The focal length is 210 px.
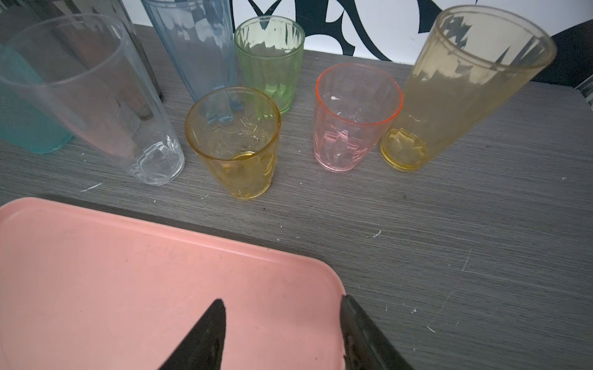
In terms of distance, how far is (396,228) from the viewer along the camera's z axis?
0.23 meters

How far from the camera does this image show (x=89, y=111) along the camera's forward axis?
0.15 meters

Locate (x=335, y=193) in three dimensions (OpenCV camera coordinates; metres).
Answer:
(0.063, 0.008, 0.254)

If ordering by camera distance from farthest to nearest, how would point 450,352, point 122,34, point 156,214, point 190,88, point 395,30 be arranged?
point 395,30 → point 190,88 → point 156,214 → point 450,352 → point 122,34

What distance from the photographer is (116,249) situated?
21.8cm

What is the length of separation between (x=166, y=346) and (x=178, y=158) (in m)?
0.18

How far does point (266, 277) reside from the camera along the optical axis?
0.678 ft

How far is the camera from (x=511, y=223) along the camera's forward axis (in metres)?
0.24

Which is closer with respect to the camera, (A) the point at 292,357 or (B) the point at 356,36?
(A) the point at 292,357

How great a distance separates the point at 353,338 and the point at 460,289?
0.645 feet

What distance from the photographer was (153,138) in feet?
0.68

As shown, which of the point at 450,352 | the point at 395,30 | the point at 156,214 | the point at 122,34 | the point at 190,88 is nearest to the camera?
the point at 122,34

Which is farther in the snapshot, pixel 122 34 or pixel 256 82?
pixel 256 82

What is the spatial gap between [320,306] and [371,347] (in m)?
0.14

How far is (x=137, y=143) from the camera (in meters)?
0.20

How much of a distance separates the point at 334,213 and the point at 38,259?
0.32 meters

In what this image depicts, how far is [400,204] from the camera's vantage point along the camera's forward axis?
0.25 meters

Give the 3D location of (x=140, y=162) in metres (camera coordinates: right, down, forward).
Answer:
(-0.150, -0.024, 0.217)

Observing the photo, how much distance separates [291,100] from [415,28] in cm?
27.0

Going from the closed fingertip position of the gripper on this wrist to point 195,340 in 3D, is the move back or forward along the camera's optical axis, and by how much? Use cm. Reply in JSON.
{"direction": "back", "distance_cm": 2.7}

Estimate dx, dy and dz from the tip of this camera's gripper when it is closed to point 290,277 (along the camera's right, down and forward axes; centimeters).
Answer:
(0.7, 3.5, 11.3)

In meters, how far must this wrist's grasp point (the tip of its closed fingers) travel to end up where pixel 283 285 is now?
0.12

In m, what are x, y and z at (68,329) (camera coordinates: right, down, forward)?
(-0.195, 0.121, 0.186)

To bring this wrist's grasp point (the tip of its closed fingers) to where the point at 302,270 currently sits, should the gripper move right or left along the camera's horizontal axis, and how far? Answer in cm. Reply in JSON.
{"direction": "right", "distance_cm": 2.0}

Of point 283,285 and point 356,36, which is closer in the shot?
point 283,285

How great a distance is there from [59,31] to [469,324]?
1.400 ft

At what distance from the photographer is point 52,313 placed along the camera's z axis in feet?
0.63
